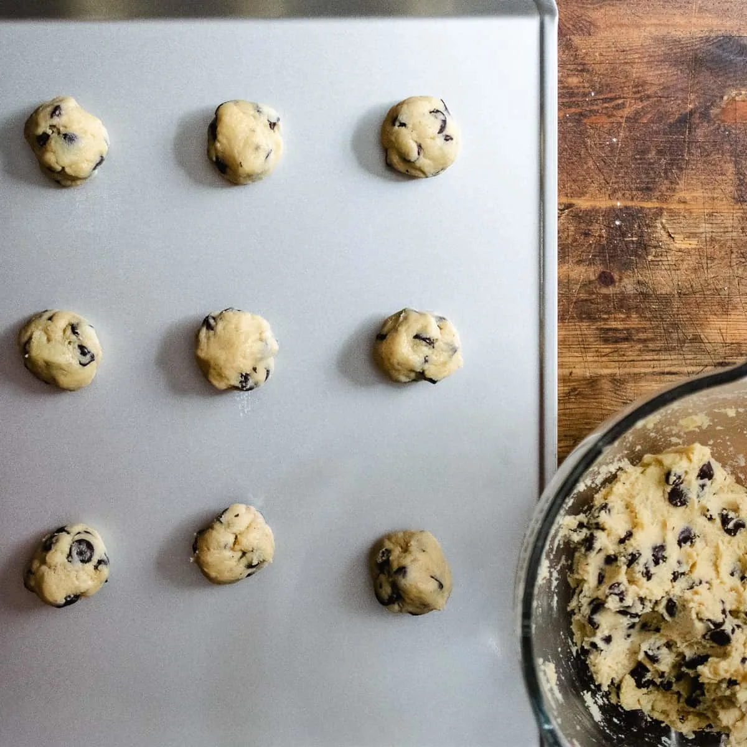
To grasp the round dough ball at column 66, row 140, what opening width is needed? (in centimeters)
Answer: about 4.0 centimetres
